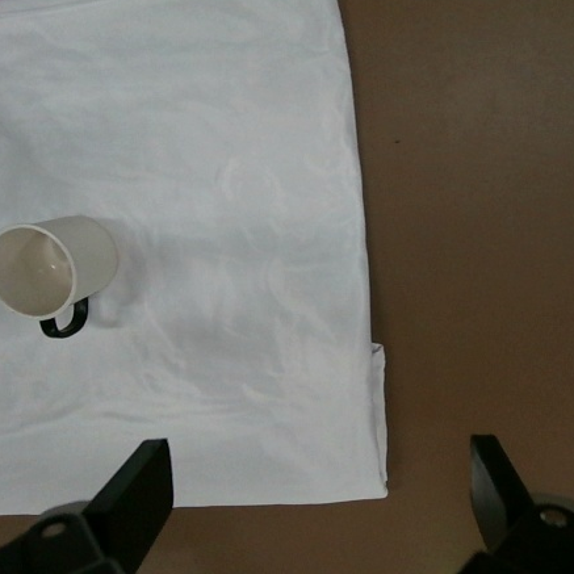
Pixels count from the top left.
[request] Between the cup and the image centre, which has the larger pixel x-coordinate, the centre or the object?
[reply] the centre
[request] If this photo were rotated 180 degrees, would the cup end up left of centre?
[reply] no
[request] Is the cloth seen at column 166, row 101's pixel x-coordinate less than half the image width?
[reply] yes
